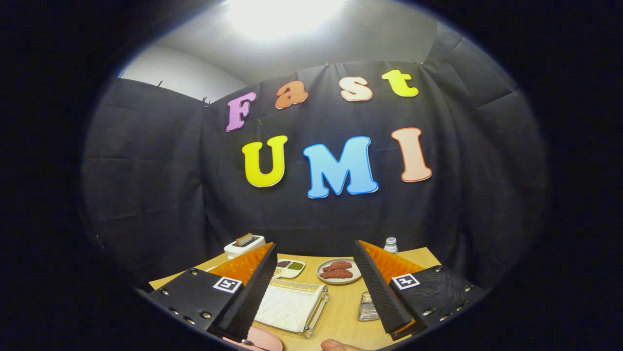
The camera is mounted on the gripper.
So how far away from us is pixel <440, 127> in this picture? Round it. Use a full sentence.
Judging by eye, pixel <440, 127> is 0.61 m from the camera.
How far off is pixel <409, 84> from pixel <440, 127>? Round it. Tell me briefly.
Straight-line distance, pixel <440, 127> to pixel <409, 84>: 0.36 m.
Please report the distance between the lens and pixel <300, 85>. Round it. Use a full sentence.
Measured from the camera, pixel <300, 85> is 0.83 m away.
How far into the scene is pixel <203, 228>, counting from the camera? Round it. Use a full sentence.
Looking through the camera, pixel <203, 228> is about 0.93 m away.
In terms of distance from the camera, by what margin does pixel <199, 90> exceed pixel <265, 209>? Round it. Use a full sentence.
With pixel <265, 209> set to zero depth, pixel <199, 90> sits at 0.26 m.
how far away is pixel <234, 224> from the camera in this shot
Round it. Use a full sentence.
From the viewpoint of this photo, pixel <234, 224> is 0.90 m away.
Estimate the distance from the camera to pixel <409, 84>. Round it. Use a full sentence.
Pixel <409, 84> appears at a camera distance of 0.65 m.
